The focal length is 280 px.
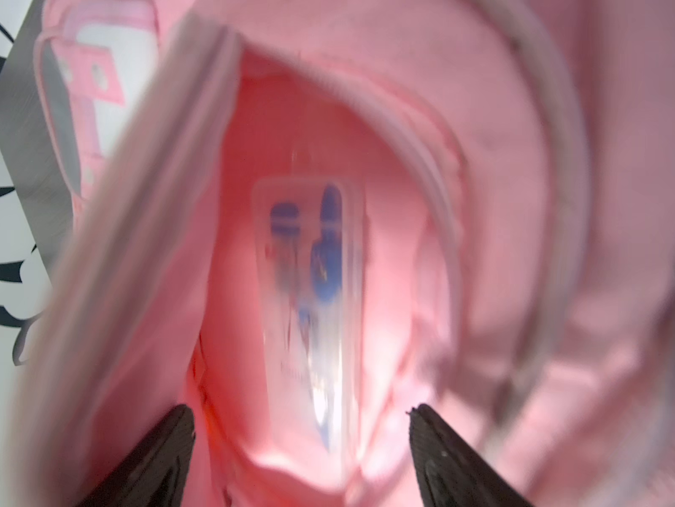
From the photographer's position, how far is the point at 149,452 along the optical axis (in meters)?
0.069

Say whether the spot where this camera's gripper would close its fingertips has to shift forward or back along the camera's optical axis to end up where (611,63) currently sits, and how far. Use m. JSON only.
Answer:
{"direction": "back", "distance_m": 0.025}

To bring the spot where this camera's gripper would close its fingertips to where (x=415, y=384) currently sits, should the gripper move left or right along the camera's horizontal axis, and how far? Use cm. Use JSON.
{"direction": "right", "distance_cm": 3.7}

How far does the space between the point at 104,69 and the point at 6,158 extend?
2.070 feet

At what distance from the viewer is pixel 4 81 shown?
43.4cm

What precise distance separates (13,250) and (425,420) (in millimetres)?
823

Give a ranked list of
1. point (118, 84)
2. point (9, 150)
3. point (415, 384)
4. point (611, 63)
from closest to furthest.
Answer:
point (611, 63) < point (415, 384) < point (118, 84) < point (9, 150)

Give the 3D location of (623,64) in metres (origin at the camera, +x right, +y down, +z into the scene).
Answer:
(0.062, -0.038, 0.068)

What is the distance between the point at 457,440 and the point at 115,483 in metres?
0.082

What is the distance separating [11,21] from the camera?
350 millimetres

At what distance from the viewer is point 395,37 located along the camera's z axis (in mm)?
78

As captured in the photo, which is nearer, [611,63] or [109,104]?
[611,63]

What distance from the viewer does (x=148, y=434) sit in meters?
0.074

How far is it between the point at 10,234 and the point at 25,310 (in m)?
0.149

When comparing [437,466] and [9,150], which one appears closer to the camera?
[437,466]

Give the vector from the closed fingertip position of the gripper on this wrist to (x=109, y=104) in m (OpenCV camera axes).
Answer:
(-0.131, -0.134, 0.062)

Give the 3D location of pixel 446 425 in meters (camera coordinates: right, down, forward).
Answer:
(0.029, 0.044, 0.080)

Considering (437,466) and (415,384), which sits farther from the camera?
(415,384)

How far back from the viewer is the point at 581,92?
7.2 centimetres

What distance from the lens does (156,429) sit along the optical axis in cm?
7.6

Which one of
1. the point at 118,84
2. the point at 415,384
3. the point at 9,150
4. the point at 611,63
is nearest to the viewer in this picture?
the point at 611,63

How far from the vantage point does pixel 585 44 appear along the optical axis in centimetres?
7.0

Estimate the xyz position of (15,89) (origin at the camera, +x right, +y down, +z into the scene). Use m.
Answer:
(-0.541, -0.257, 0.425)

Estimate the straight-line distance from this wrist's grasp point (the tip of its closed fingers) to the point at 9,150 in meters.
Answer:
0.772

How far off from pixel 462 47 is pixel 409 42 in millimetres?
13

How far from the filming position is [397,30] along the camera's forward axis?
0.253ft

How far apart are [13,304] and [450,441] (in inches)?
32.19
